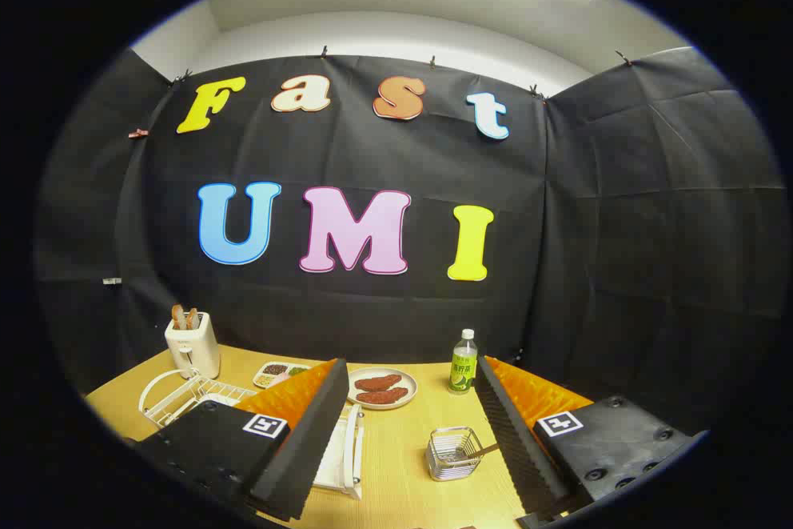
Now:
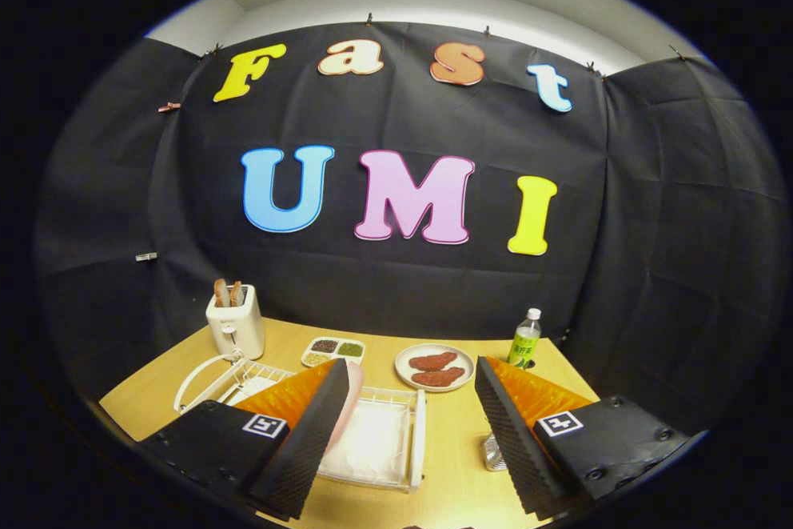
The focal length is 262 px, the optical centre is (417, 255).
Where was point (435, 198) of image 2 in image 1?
[373, 231]
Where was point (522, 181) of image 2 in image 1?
[458, 210]
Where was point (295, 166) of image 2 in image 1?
[246, 201]
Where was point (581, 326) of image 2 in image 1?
[532, 346]
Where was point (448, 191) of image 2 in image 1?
[386, 224]
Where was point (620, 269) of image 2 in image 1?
[565, 286]
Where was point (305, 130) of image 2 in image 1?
[256, 166]
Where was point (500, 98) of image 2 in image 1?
[439, 130]
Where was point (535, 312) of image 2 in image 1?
[468, 332]
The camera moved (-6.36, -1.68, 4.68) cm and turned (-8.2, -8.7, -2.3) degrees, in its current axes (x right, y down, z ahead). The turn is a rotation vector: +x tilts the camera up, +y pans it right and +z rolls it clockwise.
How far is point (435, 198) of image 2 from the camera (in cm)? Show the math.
Match in image 1: (373, 231)
Lens distortion: too large to triangulate
Depth: about 76.8 cm
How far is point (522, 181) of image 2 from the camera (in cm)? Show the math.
Match in image 1: (458, 210)
Lens distortion: too large to triangulate
Depth: about 79.1 cm
